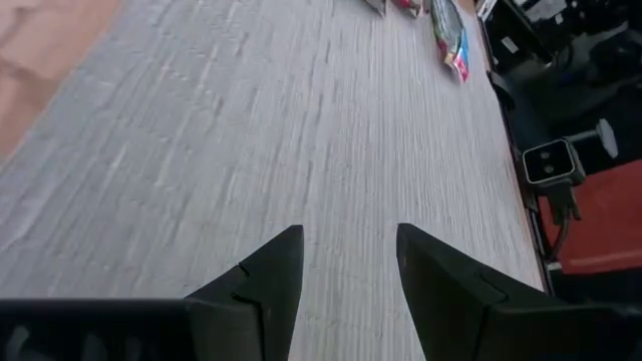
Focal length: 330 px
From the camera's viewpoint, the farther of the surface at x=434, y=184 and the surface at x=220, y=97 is the surface at x=434, y=184.
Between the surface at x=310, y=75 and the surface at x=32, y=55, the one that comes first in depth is the surface at x=32, y=55.
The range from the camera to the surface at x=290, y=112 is 20 cm.
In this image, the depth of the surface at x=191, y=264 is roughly 14 cm.
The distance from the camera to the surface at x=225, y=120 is 17 cm.
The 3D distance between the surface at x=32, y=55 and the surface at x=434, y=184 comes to 26 cm.
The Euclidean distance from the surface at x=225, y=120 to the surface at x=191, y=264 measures 8 cm.
